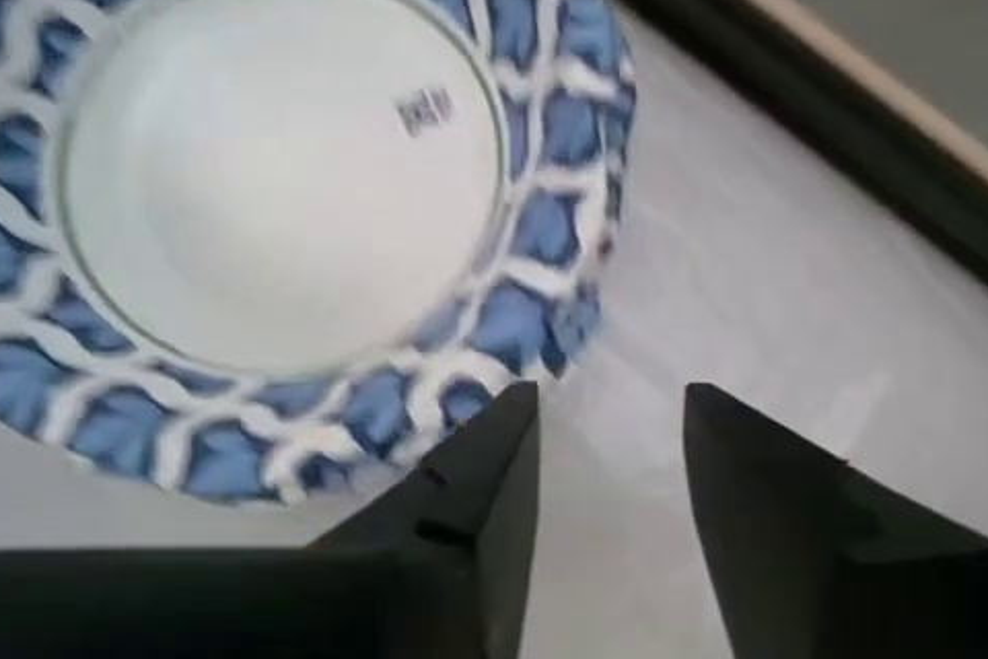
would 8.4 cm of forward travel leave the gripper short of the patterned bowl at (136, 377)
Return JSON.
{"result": false}
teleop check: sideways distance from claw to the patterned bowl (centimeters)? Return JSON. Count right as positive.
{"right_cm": -10.2}
